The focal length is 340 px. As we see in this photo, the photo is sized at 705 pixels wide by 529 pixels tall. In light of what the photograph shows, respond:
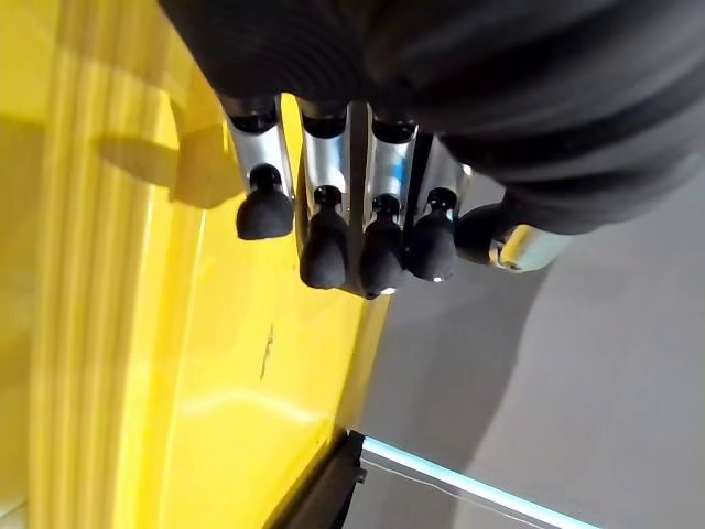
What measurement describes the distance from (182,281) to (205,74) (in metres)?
0.067

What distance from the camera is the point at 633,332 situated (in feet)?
1.944

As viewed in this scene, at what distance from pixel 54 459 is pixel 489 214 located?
0.505ft

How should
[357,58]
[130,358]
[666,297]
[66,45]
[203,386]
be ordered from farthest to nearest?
[666,297]
[203,386]
[130,358]
[66,45]
[357,58]

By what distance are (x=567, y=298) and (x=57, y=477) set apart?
696 mm

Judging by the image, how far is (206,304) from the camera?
5.23 inches

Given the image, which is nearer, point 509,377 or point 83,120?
point 83,120

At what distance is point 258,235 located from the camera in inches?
4.07

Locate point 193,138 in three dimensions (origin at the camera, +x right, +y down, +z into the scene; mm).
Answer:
(-50, -44, 104)

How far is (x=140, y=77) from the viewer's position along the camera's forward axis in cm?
8.6

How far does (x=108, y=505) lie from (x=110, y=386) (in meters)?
0.044

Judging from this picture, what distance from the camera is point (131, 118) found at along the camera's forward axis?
8.8 cm

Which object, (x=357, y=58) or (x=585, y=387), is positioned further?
(x=585, y=387)

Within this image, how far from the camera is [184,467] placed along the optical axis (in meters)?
0.150

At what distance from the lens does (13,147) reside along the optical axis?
0.271 feet

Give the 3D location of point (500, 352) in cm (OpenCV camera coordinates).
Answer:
(26.7, 13.0, 65.3)

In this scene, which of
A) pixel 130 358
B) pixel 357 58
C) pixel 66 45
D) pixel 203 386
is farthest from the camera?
pixel 203 386

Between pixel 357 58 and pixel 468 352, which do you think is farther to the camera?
pixel 468 352

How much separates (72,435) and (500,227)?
0.466 ft

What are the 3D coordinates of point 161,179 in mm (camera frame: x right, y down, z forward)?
(-56, -29, 97)

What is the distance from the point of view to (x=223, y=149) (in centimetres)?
11.7

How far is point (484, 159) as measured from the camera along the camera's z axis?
6.2cm

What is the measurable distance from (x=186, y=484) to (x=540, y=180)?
181mm
